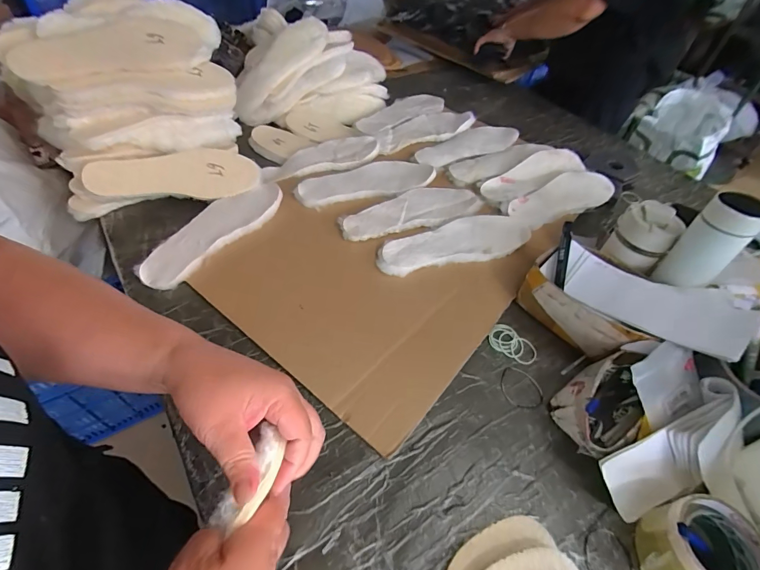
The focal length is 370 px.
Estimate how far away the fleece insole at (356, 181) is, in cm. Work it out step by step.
Edge pixels: (294, 194), (435, 169)
Real size ≈ 29.2 cm
Apparent size = √((435 − 294)² + (194 − 169)²) = 143 px
Depth = focal length × real size ÷ apparent size = 370 × 29.2 ÷ 143 = 75.6 cm
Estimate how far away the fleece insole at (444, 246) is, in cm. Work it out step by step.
Edge pixels: (375, 259), (530, 230)
Real size ≈ 28.3 cm
Apparent size = √((530 − 375)² + (259 − 230)²) = 158 px
Depth = focal length × real size ÷ apparent size = 370 × 28.3 ÷ 158 = 66.3 cm
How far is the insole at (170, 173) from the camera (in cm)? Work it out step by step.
Edge pixels: (81, 170), (261, 175)
Real size ≈ 33.0 cm
Apparent size = √((261 − 81)² + (175 − 170)²) = 180 px
Depth = focal length × real size ÷ apparent size = 370 × 33.0 ÷ 180 = 67.8 cm
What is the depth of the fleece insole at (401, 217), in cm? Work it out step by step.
Edge pixels: (339, 228), (481, 200)
Real size ≈ 27.7 cm
Apparent size = √((481 − 339)² + (228 − 200)²) = 145 px
Depth = focal length × real size ÷ apparent size = 370 × 27.7 ÷ 145 = 70.7 cm
